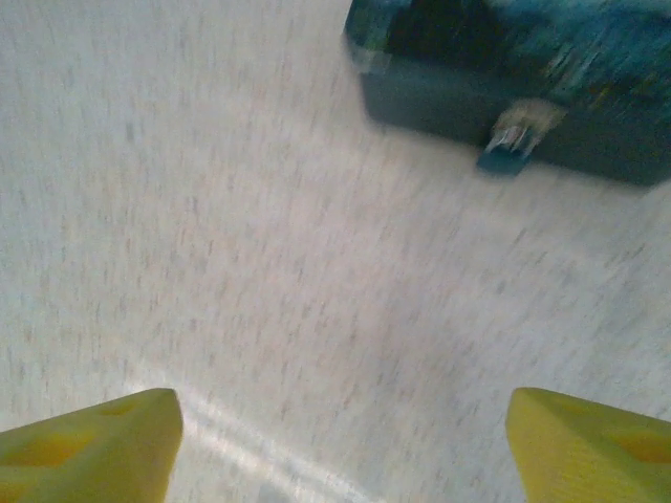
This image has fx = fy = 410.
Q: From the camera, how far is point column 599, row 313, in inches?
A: 8.6
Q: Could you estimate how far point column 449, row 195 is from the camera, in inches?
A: 9.3
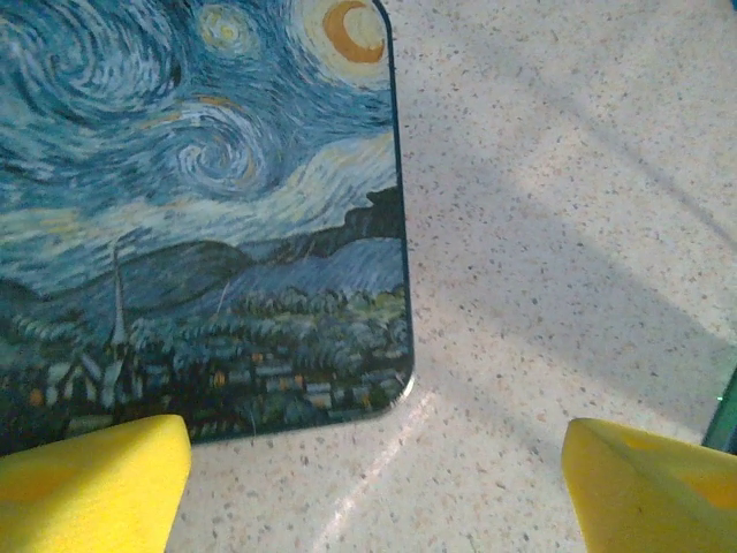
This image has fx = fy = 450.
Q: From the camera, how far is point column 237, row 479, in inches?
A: 6.8
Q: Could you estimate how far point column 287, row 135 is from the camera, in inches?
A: 4.7
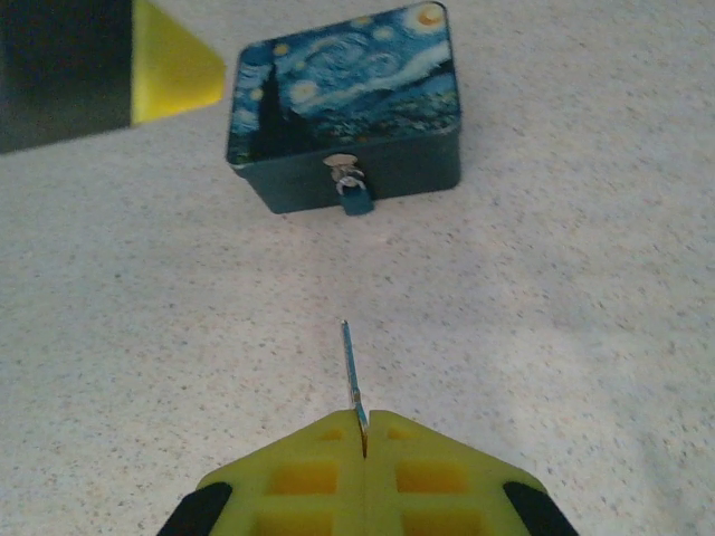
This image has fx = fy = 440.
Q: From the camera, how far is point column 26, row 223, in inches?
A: 18.2
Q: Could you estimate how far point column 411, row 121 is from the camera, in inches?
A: 11.7
